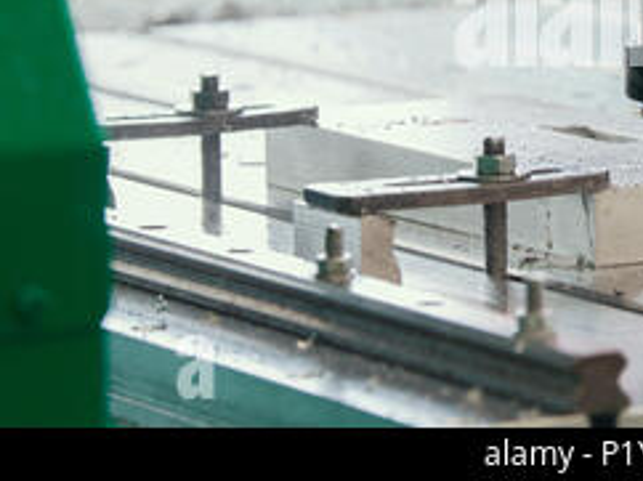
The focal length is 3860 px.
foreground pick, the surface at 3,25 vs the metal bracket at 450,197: surface at 3,25
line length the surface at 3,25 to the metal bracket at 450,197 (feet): 1.3
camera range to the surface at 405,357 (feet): 6.8
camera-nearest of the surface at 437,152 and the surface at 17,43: surface at 17,43
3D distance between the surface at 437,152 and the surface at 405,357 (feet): 1.2
